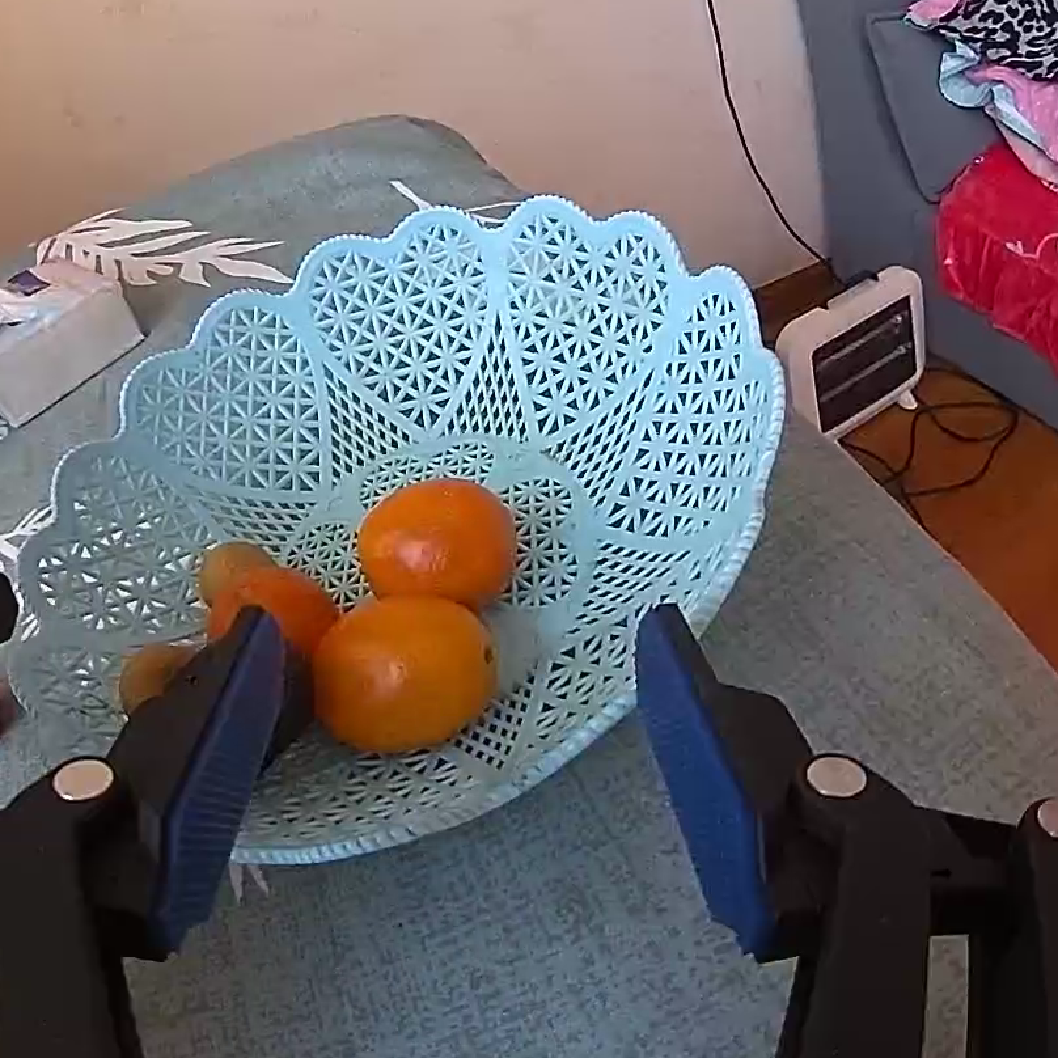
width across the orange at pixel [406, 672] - 42 mm
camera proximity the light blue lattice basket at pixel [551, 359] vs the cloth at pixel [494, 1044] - the cloth
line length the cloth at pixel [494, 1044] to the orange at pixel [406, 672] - 84 mm
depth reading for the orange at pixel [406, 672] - 172 mm
